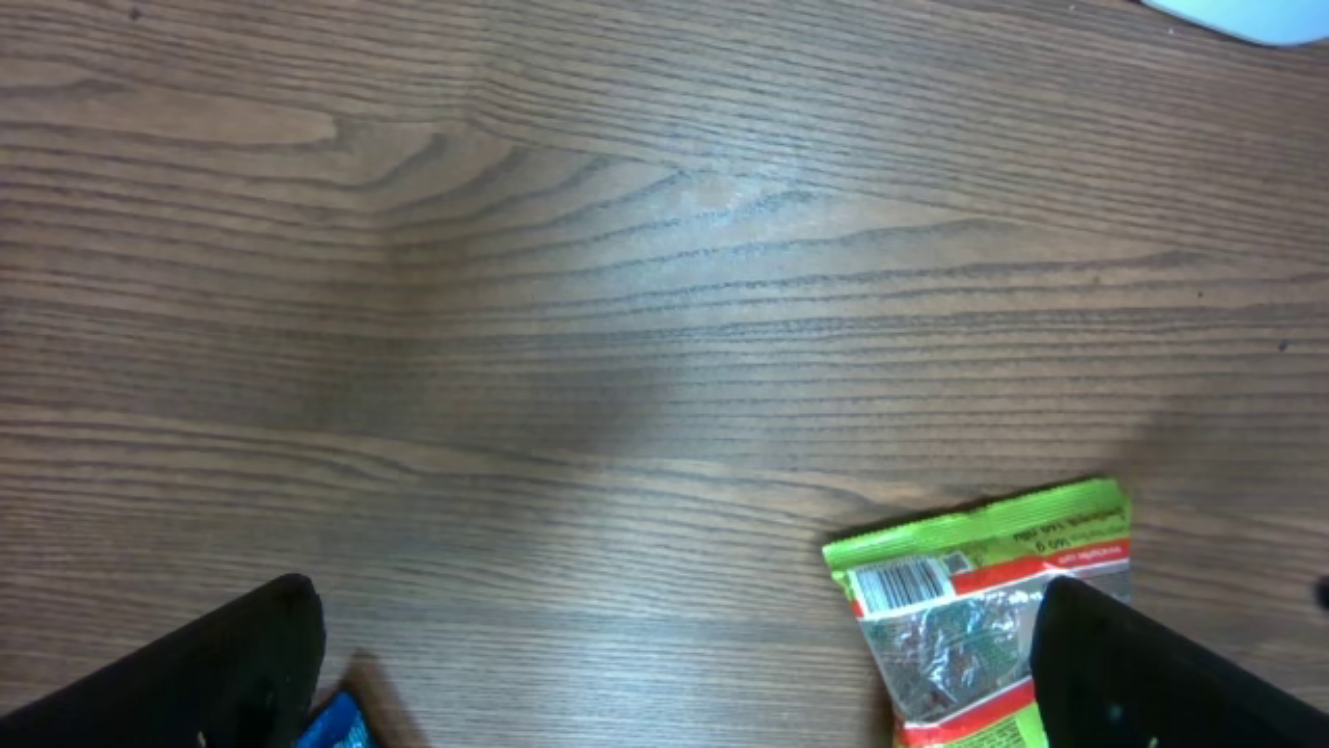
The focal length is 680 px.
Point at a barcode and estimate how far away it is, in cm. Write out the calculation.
Pixel: (902, 582)
Opposite edges: (861, 592), (944, 575)
Apparent size = √((944 − 861)² + (592 − 575)²) = 85 px
Actual size ≈ 3.9 cm
Distance = focal length × actual size ÷ apparent size = 680 × 3.9 ÷ 85 = 31.2 cm
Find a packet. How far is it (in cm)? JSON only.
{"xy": [943, 578], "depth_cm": 30.0}
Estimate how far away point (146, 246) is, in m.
0.25
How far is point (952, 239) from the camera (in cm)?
28.6
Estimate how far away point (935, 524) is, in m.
0.30
